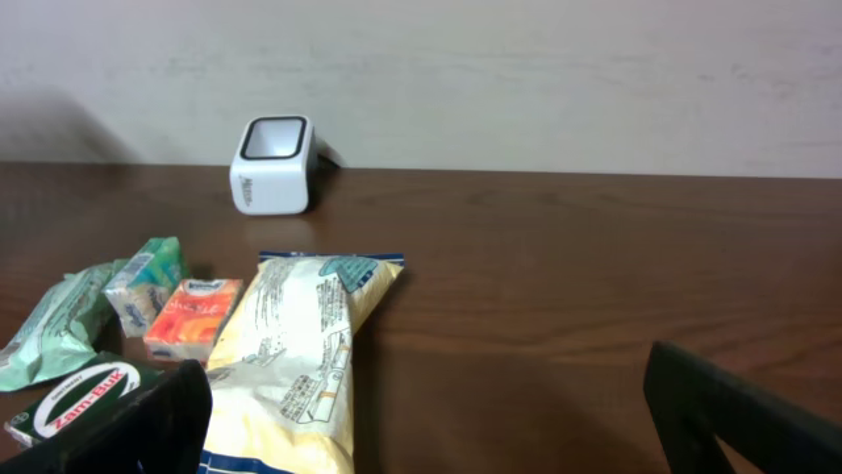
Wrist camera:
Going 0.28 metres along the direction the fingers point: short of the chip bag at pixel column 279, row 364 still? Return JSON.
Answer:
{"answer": false}
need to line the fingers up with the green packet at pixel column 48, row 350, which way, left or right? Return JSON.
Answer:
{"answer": "left"}
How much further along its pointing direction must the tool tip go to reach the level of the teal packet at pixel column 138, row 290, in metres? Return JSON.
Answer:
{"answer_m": 0.201}
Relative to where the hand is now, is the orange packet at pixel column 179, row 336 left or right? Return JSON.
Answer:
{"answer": "left"}
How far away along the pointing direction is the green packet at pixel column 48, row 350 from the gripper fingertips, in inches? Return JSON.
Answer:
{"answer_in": 6.2}
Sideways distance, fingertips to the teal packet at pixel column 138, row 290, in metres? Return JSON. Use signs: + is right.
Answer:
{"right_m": -0.212}
